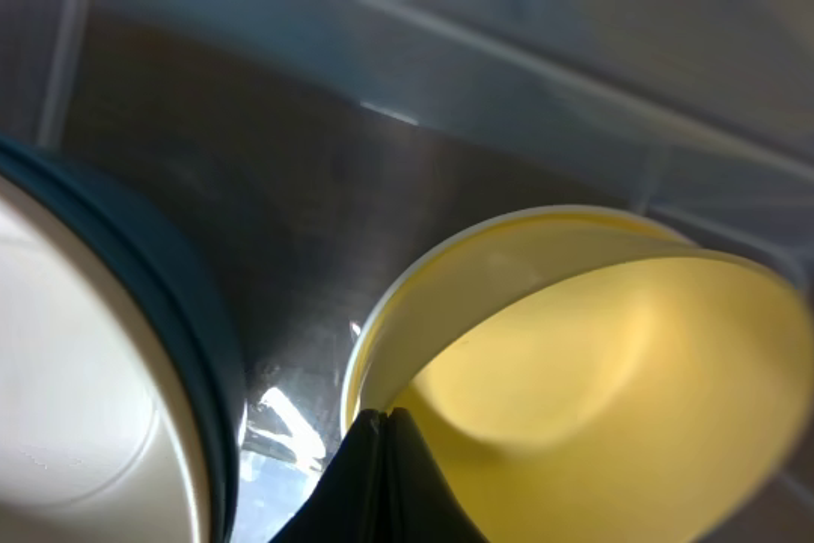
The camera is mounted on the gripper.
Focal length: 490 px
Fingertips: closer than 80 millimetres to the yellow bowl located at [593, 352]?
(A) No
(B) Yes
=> A
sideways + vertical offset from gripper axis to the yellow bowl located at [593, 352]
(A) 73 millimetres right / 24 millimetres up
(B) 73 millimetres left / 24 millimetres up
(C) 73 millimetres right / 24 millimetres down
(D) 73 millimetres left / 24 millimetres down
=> C
